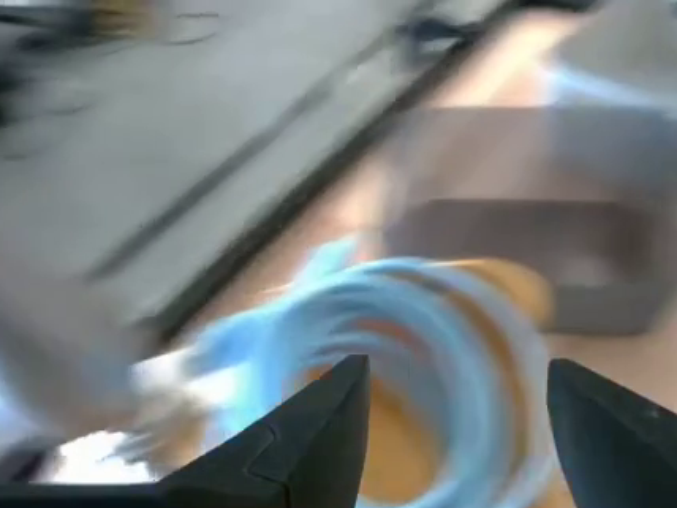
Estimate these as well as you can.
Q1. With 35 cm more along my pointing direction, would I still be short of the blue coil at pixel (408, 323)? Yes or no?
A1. no

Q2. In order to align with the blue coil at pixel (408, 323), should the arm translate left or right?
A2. left

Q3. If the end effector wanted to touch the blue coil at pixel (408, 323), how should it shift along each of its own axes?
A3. left: 1.3 cm; down: 5.3 cm; forward: 15.1 cm

